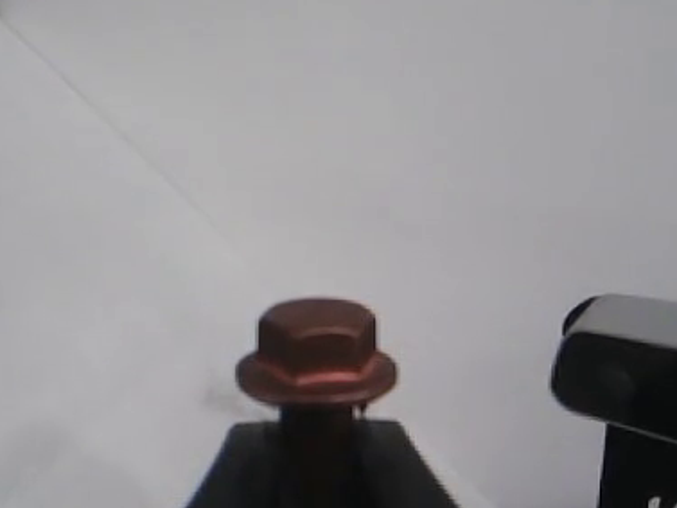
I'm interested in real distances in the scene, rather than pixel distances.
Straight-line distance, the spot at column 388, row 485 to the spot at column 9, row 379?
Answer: 40.2 centimeters.
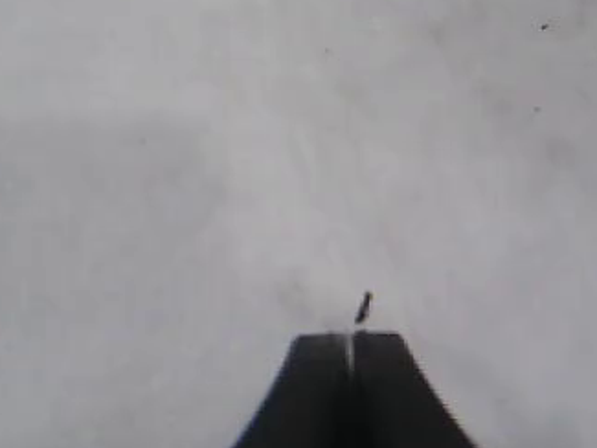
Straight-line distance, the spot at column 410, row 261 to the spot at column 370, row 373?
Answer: 9.1 centimeters.
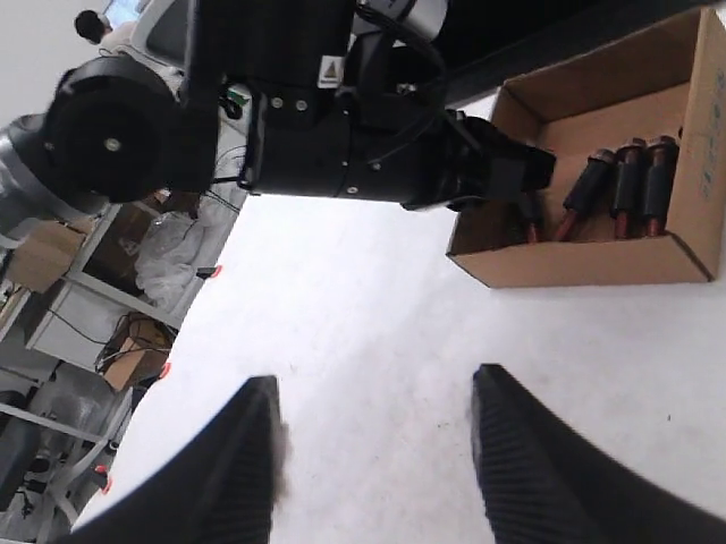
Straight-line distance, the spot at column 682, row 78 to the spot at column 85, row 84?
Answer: 36.2 centimeters.
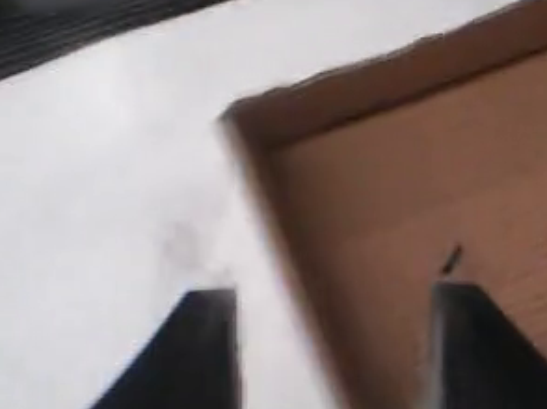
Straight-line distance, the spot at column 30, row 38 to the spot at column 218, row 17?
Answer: 7.0 centimeters.
